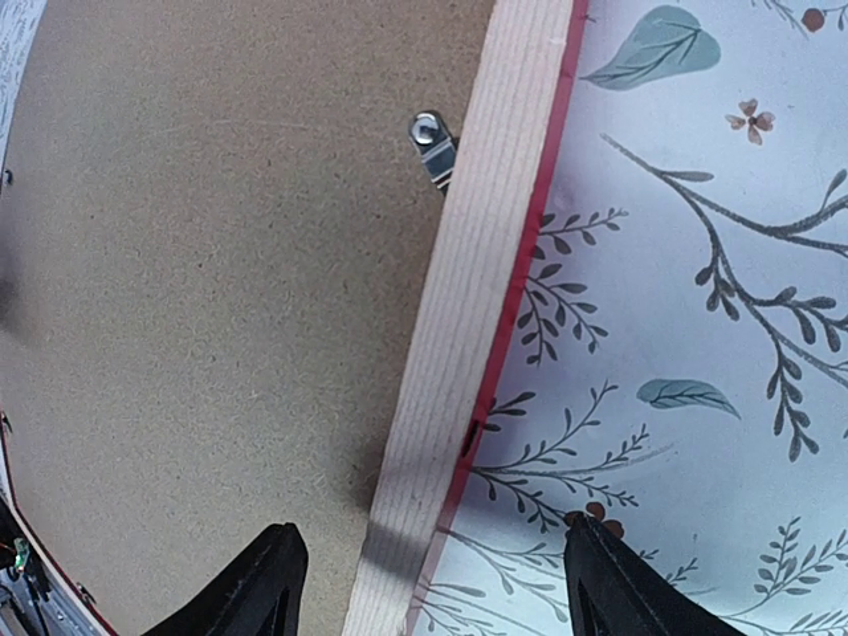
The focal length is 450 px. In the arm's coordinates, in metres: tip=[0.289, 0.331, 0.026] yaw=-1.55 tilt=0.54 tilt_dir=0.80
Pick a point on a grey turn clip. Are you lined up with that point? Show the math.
Grey turn clip: pixel (433, 142)
Spot straight below the gripper: (454, 519)
Error right in the image ≈ -0.002 m
Error up in the image ≈ 0.092 m
Image right, in the arm's axes = (cos(yaw), sin(yaw)) = (cos(-1.55), sin(-1.55)) = (0.021, -1.000)
Image up, in the arm's axes = (-sin(yaw), cos(yaw)) = (1.000, 0.021)
Move = error right × image right + error up × image up = -0.002 × (0.021, -1.000) + 0.092 × (1.000, 0.021) = (0.092, 0.004) m
Target = tip + move = (0.289, 0.331) + (0.092, 0.004) = (0.381, 0.335) m
Length of the move = √(0.092² + 0.004²) = 0.092 m
Lined up (within 0.02 m)? 0.092 ≥ 0.02, so no
